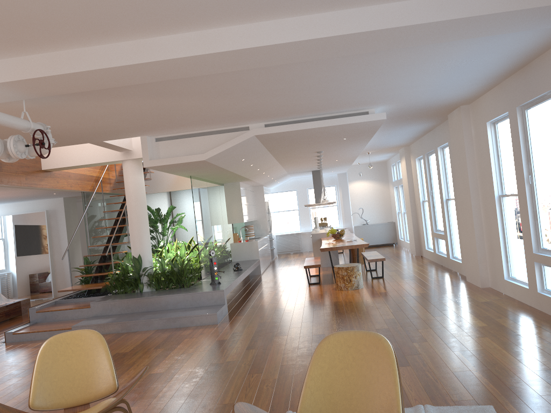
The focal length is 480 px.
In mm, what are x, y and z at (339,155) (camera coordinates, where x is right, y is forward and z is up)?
(1393, 10339, 1113)

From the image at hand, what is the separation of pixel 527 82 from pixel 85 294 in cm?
744

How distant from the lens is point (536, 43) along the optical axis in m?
4.34

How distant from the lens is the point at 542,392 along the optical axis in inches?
129

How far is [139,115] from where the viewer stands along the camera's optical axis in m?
5.45

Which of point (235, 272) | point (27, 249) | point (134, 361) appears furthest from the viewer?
point (27, 249)

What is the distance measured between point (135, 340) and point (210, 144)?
111 inches

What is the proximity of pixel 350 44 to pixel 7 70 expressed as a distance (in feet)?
8.47

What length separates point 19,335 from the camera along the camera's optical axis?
6.78m

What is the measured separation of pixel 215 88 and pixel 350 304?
12.4ft

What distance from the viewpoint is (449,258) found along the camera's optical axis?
9143 mm

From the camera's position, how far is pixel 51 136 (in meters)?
4.48

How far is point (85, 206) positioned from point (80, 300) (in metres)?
2.40

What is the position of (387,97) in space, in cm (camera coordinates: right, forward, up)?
(139, 591, 136)

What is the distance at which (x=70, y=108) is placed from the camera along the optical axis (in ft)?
15.8

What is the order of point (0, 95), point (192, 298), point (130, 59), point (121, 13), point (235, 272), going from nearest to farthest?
point (121, 13), point (130, 59), point (0, 95), point (192, 298), point (235, 272)

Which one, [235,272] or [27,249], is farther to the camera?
[27,249]

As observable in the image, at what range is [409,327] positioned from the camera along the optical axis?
5.30 metres

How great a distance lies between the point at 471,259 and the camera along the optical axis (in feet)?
24.1

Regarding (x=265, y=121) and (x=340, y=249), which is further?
(x=340, y=249)

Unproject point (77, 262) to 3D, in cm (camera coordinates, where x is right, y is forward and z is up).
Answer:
(-486, 1173, -137)

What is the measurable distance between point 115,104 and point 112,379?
279 centimetres

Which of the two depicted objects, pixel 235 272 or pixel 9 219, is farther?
pixel 9 219
